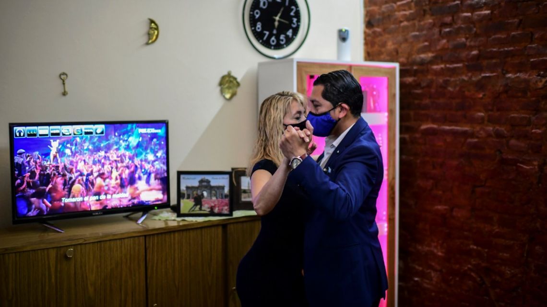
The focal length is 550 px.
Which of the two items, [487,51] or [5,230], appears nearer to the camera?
[5,230]

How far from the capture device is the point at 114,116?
3414mm

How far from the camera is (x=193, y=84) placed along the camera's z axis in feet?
12.1

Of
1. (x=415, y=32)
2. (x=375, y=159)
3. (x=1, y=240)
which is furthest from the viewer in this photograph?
(x=415, y=32)

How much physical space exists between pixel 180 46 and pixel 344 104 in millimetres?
1832

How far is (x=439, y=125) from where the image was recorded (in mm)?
3885

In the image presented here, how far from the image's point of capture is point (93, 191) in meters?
3.09

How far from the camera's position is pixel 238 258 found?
3.39 metres

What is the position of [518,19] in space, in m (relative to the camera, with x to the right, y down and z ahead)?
(1.51, -0.83, 3.39)

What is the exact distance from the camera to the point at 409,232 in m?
4.16

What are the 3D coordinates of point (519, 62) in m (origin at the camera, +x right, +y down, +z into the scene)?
(1.51, -0.56, 3.39)

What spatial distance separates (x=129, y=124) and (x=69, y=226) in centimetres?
66

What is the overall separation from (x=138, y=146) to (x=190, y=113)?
1.90ft

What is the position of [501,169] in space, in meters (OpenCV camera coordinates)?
(1.45, 0.10, 3.51)

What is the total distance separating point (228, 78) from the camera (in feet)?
12.5

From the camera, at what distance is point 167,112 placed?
361 cm

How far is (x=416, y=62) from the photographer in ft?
13.2

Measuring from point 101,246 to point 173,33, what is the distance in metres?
1.46

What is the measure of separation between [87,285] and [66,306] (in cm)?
14

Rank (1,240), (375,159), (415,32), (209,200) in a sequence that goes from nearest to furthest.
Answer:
(375,159) → (1,240) → (209,200) → (415,32)

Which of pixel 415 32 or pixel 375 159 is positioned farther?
pixel 415 32

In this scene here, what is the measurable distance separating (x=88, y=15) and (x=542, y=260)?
310 cm
